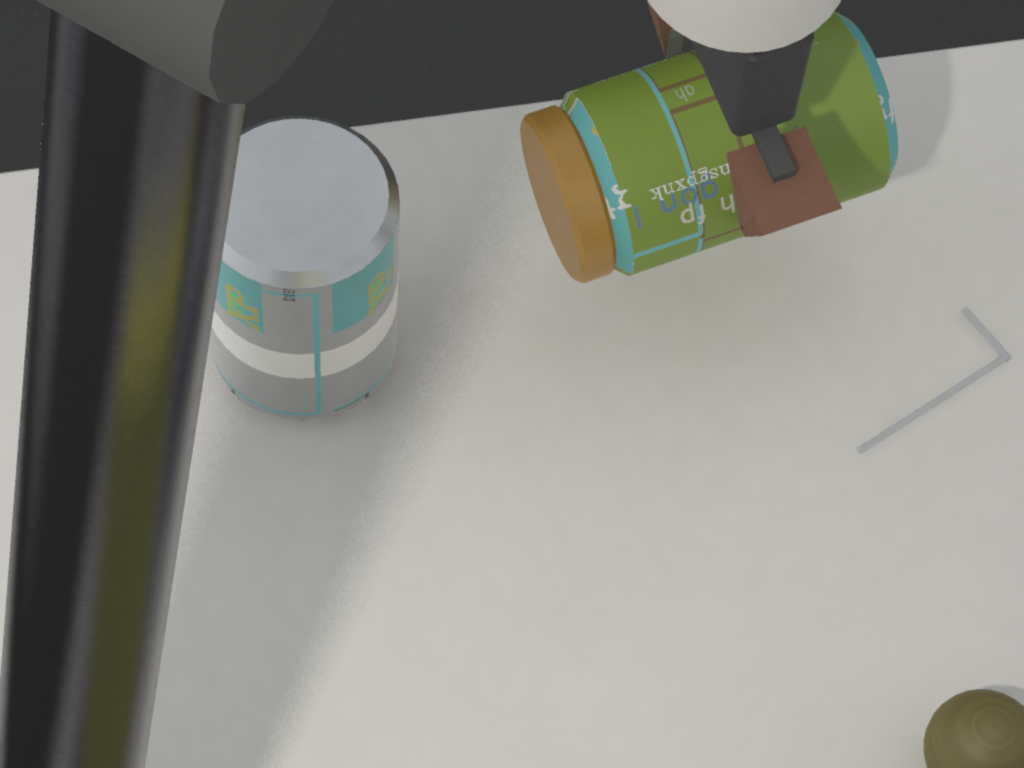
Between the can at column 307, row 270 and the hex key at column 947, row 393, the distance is 27.5 cm.
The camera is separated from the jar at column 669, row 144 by 100.1 cm.
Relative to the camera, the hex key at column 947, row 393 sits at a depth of 107.4 cm.
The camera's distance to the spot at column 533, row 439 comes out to 105.8 cm.
